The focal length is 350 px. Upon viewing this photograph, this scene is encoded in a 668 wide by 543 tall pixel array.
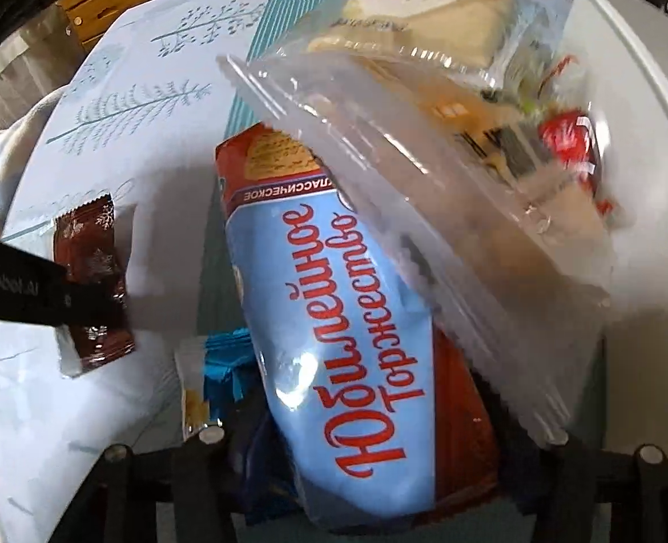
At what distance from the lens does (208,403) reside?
0.367 ft

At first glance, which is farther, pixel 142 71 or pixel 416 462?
pixel 142 71

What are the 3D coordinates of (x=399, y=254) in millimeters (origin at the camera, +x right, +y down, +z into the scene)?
(17, -4, 92)

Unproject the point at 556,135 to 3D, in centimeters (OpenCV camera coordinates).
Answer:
(10.0, -6.4, 12.7)

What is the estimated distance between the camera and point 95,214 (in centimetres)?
14.9

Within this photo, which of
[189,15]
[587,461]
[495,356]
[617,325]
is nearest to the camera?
[587,461]

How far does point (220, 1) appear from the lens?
0.822 feet

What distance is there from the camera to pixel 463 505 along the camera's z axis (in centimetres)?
7.4

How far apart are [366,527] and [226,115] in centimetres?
21.1

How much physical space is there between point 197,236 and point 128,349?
65 mm

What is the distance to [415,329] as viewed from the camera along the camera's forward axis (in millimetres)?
87

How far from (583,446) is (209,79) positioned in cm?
27.0

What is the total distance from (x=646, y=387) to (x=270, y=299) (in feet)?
0.465

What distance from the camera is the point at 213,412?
0.361 ft

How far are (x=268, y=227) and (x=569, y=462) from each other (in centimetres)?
10.3

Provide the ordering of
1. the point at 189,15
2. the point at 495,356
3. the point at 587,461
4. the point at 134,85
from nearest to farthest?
the point at 587,461
the point at 495,356
the point at 134,85
the point at 189,15

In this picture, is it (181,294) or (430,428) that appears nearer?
(430,428)

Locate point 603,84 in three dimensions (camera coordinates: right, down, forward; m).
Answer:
(0.131, -0.097, 0.117)

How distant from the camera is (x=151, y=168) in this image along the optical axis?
18.0 centimetres

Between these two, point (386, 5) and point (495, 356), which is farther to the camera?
point (386, 5)

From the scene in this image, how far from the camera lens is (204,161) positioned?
0.178m

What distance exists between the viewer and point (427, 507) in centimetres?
7.2

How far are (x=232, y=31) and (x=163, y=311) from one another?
0.731 feet
